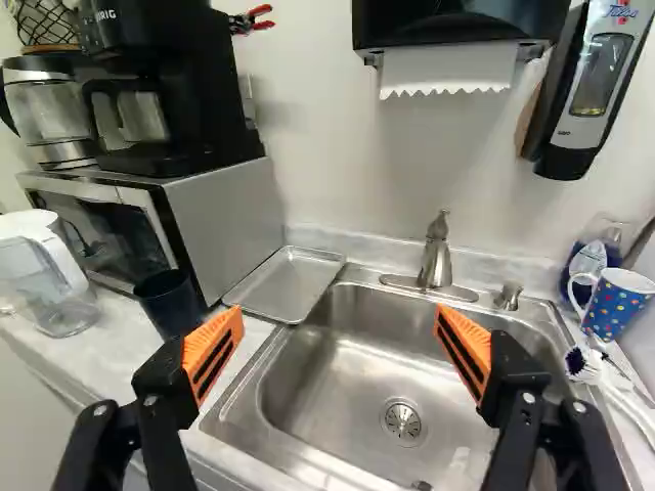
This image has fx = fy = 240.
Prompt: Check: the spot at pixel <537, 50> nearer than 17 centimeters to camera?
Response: No.

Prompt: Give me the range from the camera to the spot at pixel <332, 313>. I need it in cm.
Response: 71.2 centimeters.

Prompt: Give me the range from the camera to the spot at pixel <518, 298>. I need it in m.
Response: 0.619 meters.

